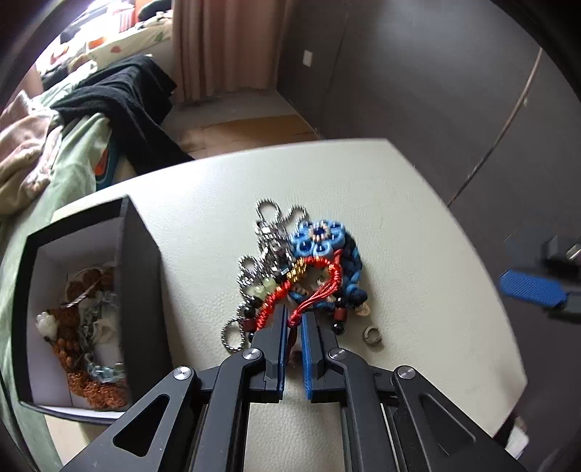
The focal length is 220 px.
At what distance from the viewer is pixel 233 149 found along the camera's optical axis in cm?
87.7

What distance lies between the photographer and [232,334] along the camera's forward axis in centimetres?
12.2

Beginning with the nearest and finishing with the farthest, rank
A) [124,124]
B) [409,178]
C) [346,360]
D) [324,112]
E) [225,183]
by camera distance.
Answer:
[346,360]
[225,183]
[409,178]
[124,124]
[324,112]

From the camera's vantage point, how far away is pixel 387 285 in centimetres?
15.0

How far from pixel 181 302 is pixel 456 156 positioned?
627mm

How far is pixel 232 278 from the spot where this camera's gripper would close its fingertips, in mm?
43

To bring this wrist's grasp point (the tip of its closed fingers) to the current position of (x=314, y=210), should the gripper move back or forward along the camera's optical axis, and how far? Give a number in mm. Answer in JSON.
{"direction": "forward", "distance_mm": 45}

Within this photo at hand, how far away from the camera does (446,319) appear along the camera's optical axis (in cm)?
13.9

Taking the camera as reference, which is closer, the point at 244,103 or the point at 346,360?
the point at 346,360

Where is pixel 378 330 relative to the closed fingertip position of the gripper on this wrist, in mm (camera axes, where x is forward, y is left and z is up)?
(1, -57, -16)

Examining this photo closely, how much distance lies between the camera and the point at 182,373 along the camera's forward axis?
0.063 metres

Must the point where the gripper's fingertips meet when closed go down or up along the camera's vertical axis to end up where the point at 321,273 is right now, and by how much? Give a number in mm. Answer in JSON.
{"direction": "up", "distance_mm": 21}

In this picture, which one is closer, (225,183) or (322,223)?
(322,223)

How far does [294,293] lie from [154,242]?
0.326 ft

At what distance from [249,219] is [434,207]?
18.6 centimetres

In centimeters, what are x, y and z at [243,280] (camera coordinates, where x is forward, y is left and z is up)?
(13.9, 3.1, -1.8)

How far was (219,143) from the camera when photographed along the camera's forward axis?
2.937 ft

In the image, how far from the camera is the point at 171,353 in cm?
10.9

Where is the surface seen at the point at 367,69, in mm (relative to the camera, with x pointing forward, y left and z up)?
(556, -263, 638)

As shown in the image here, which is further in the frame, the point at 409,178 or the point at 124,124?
the point at 124,124

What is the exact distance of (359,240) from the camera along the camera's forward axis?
16.6cm

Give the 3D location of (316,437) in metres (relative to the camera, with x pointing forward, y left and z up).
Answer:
(0.094, -0.014, -0.106)

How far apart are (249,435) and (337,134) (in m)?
1.015

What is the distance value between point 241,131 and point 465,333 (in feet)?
3.673

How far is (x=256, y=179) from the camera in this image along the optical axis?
7.32 inches

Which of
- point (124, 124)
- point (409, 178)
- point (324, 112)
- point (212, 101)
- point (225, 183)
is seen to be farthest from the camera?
point (212, 101)

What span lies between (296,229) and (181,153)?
0.687 m
